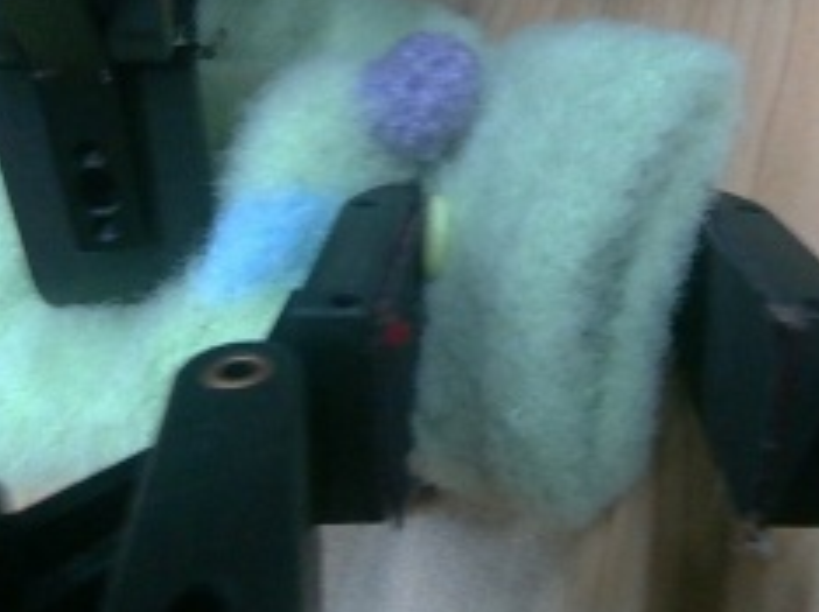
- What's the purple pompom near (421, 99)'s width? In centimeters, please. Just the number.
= 1.7
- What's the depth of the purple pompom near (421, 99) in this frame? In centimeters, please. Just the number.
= 9.5
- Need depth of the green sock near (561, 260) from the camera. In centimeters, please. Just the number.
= 8.3
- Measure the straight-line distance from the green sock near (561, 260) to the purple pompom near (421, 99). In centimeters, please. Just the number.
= 2.8
